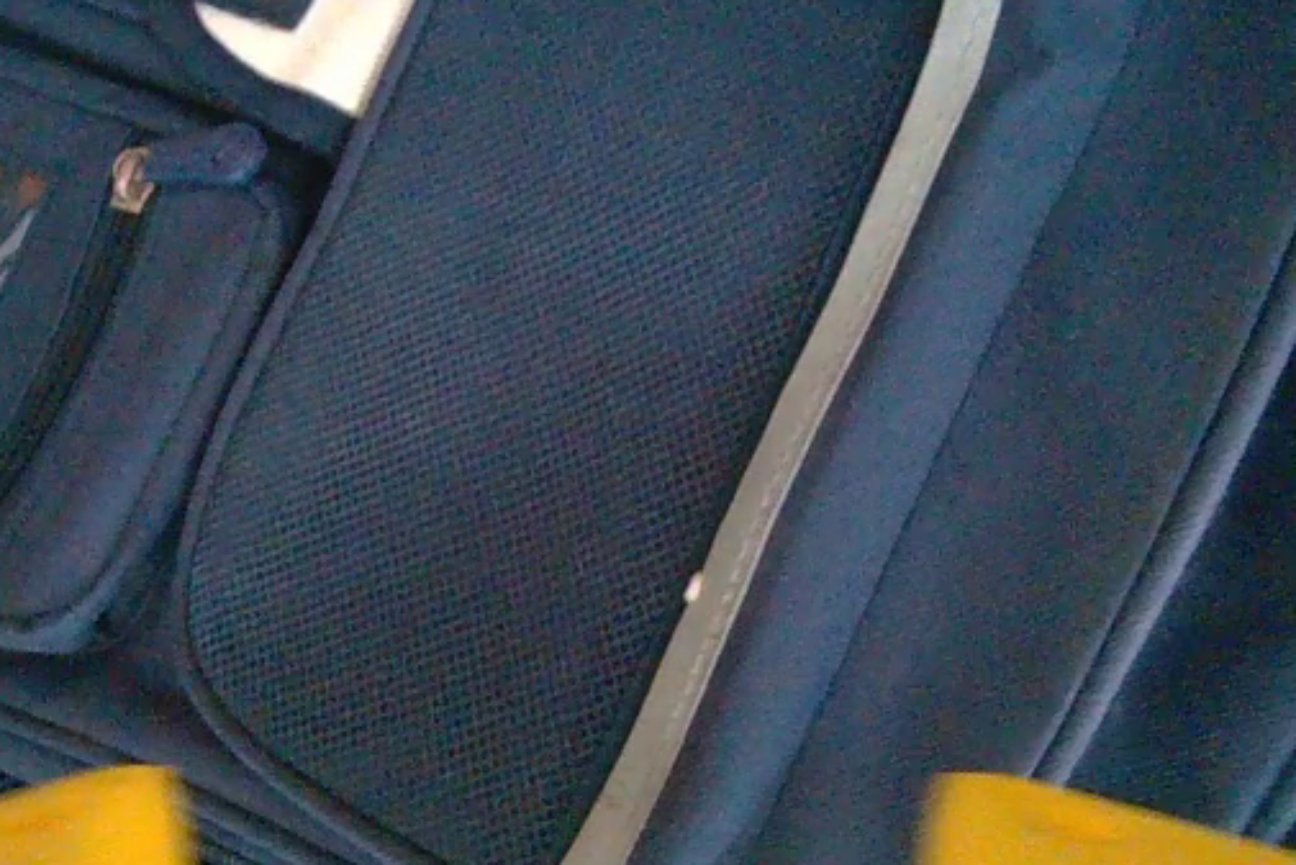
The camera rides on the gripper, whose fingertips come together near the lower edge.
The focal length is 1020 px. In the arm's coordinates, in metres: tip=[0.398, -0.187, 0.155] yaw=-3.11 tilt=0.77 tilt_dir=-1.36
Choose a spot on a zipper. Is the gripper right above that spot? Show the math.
Zipper: pixel (224, 155)
Going straight down, the gripper lands at: (625, 801)
Error right in the picture ~ -0.082 m
Error up in the picture ~ 0.129 m
Picture right, in the arm's axes = (cos(yaw), sin(yaw)) = (cos(-3.11), sin(-3.11)) = (-1.000, -0.032)
Picture up, in the arm's axes = (-sin(yaw), cos(yaw)) = (0.032, -1.000)
Move = error right * picture right + error up * picture up = -0.082 * (-1.000, -0.032) + 0.129 * (0.032, -1.000) = (0.086, -0.126) m
Target = tip + move = (0.398, -0.187) + (0.086, -0.126) = (0.484, -0.313) m
Length of the move = sqrt(0.086**2 + (-0.126)**2) = 0.153 m
Lined up (within 0.02 m)? 0.153 >= 0.02, so no
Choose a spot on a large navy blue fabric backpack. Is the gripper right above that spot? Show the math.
Large navy blue fabric backpack: pixel (568, 365)
Going straight down, the gripper lands at: (625, 801)
Error right in the picture ~ -0.009 m
Error up in the picture ~ 0.075 m
Picture right, in the arm's axes = (cos(yaw), sin(yaw)) = (cos(-3.11), sin(-3.11)) = (-1.000, -0.032)
Picture up, in the arm's axes = (-sin(yaw), cos(yaw)) = (0.032, -1.000)
Move = error right * picture right + error up * picture up = -0.009 * (-1.000, -0.032) + 0.075 * (0.032, -1.000) = (0.011, -0.075) m
Target = tip + move = (0.398, -0.187) + (0.011, -0.075) = (0.409, -0.262) m
Length of the move = sqrt(0.011**2 + (-0.075)**2) = 0.076 m
Lined up (within 0.02 m)? 0.076 >= 0.02, so no
